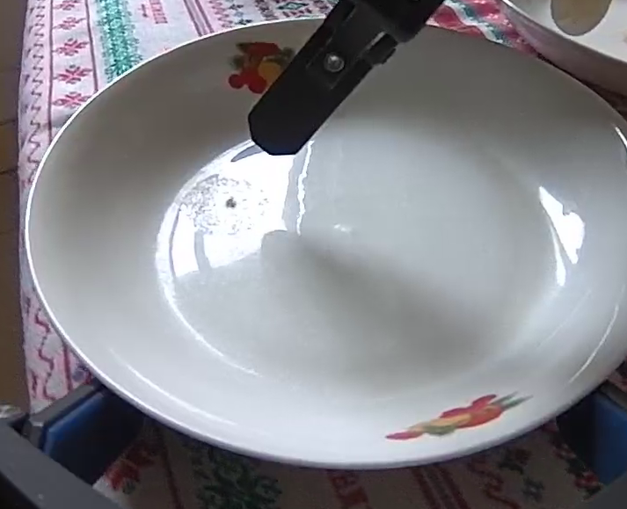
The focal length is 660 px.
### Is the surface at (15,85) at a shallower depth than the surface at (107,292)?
no

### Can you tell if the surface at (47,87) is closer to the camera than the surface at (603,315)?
no

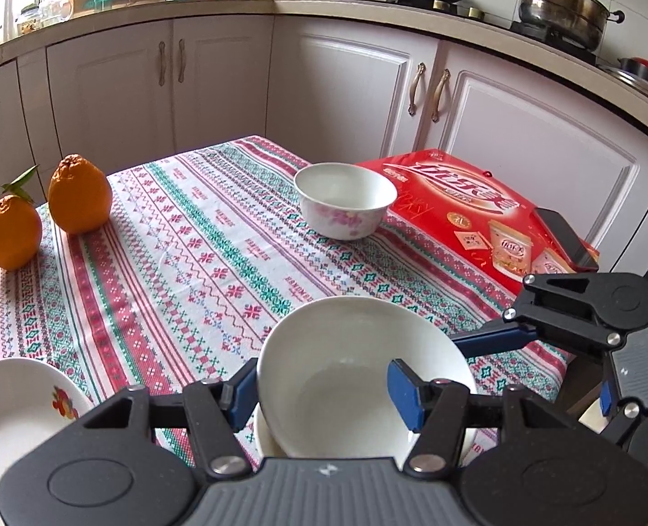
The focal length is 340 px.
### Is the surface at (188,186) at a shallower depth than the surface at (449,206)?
yes

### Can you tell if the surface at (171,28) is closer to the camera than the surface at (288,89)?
yes

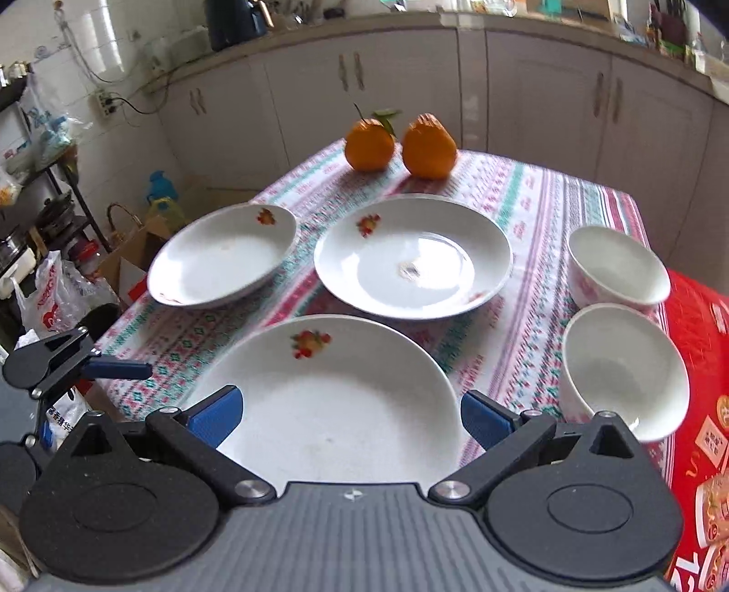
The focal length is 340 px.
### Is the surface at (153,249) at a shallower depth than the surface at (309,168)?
no

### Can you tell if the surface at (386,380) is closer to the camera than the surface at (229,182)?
yes

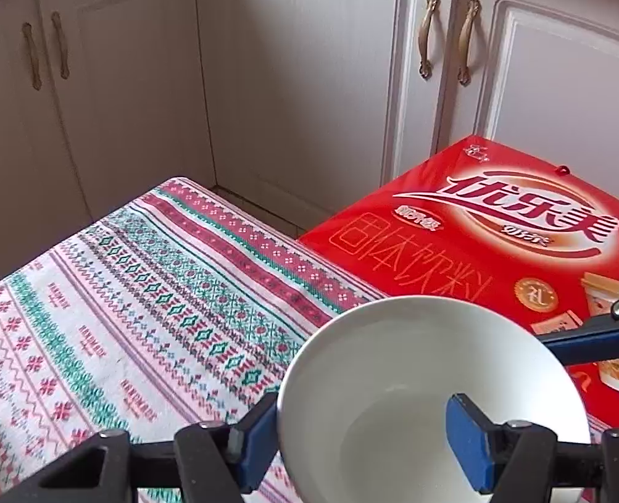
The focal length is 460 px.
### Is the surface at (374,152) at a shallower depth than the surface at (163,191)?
no

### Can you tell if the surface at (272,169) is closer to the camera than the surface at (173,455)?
no

